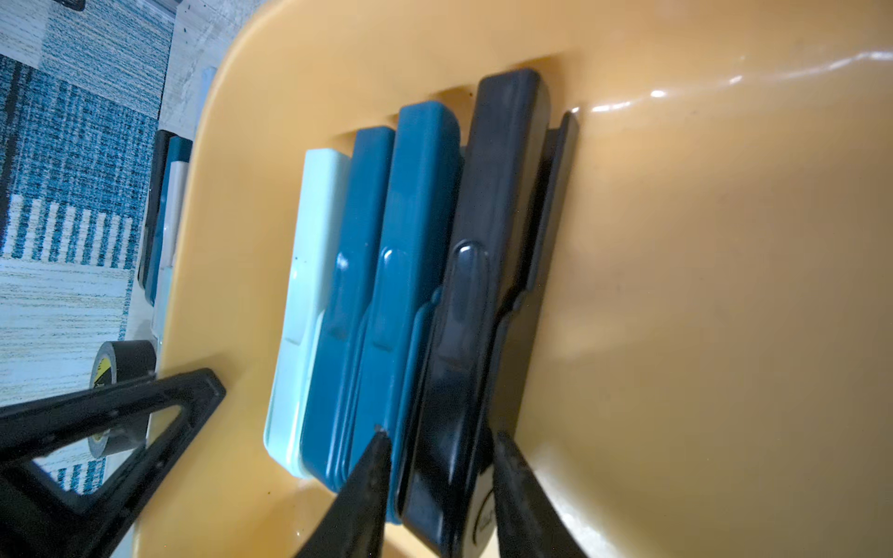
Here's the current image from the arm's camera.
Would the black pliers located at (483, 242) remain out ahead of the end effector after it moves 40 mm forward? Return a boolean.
False
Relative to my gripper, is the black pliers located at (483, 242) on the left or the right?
right
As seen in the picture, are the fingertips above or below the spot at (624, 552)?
Above
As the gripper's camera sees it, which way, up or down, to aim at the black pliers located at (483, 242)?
up
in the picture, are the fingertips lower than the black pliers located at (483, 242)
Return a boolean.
True
